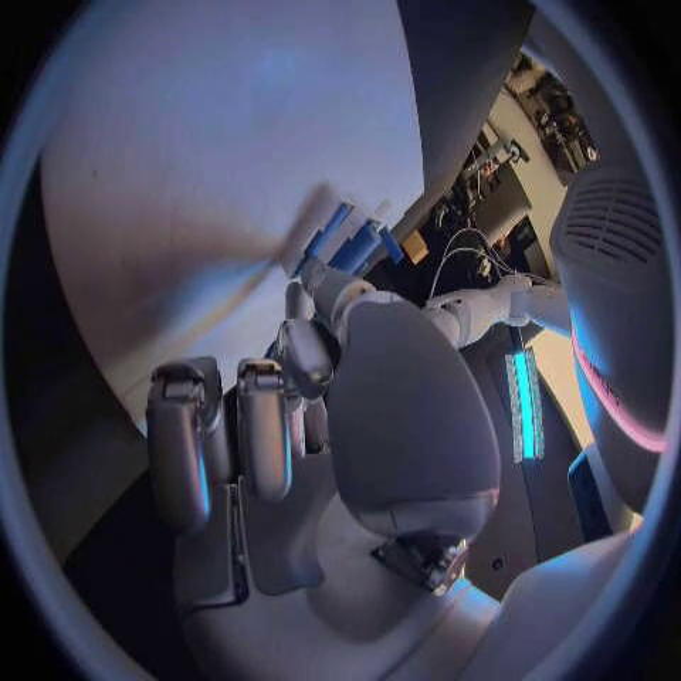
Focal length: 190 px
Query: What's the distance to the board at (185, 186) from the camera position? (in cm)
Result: approximately 3.8 centimeters
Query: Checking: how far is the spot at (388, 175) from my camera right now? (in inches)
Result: approximately 5.1 inches
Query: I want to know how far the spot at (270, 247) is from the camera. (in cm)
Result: approximately 10.2 centimeters
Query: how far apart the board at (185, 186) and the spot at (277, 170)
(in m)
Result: approximately 0.036 meters
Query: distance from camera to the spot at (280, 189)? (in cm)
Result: approximately 7.2 centimeters
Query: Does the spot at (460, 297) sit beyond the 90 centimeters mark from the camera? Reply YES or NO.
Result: NO
